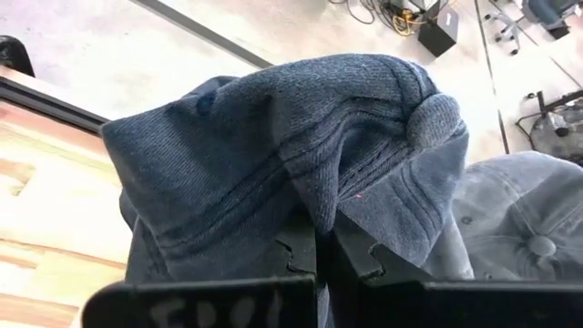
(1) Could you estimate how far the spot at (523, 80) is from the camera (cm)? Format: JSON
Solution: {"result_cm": 336.9}
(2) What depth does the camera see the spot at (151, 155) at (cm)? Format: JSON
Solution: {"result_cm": 10.0}
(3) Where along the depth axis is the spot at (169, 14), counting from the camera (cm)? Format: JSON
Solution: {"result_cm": 156.5}
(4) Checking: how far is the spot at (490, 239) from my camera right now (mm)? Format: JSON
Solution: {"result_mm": 232}
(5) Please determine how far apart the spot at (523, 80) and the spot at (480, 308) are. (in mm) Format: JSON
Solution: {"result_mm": 4364}
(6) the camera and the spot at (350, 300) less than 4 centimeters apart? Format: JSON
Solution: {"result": false}
